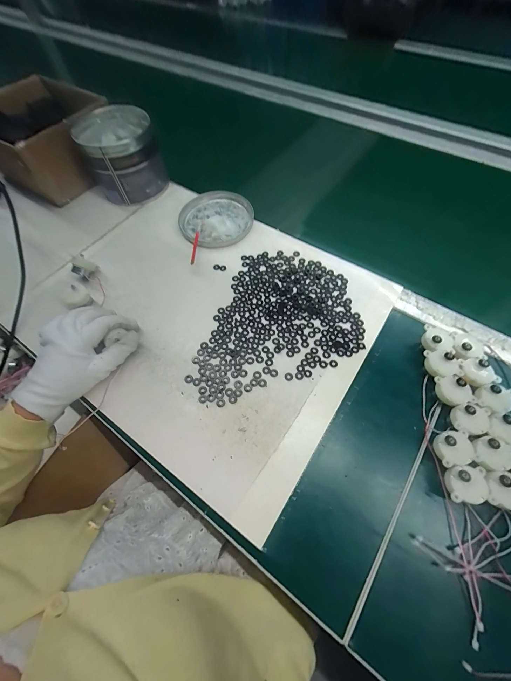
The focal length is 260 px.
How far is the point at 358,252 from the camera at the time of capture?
2.693 feet

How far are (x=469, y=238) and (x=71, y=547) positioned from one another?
3.309 ft

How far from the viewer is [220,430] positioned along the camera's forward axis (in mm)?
302

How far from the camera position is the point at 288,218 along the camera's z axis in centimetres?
71.4

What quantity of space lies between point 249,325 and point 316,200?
496 mm

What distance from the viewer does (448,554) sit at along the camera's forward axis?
0.244m

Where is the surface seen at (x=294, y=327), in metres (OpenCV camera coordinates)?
(0.054, -0.018, 0.362)

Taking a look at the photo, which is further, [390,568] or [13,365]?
[13,365]

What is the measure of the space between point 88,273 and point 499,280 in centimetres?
98.5

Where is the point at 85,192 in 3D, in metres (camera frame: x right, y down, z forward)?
(-0.313, -0.272, 0.480)

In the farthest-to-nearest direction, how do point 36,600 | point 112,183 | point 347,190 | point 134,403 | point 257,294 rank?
1. point 347,190
2. point 112,183
3. point 257,294
4. point 134,403
5. point 36,600

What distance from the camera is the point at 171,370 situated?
1.110 feet

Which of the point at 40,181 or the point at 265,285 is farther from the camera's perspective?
the point at 40,181

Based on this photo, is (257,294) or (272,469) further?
(257,294)

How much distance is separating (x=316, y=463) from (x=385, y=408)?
0.340 feet

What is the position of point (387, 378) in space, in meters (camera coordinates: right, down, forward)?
(0.163, 0.048, 0.324)

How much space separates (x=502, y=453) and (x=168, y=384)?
36.7 cm

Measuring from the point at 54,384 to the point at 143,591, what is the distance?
222mm

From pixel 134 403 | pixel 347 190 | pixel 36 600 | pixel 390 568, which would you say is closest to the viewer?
pixel 36 600

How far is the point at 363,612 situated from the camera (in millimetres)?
227

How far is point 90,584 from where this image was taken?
0.204 metres

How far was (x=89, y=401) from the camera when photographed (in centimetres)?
32.2

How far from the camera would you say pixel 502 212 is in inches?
25.88
